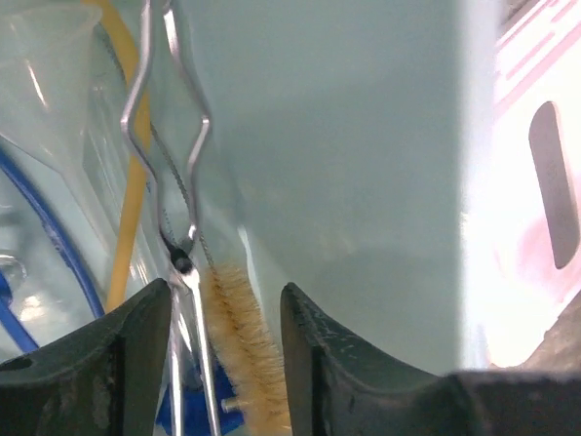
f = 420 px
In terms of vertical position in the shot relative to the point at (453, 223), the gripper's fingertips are further down.
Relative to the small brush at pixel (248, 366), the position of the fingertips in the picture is higher.
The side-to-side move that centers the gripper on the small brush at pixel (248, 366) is 8 mm to the right.
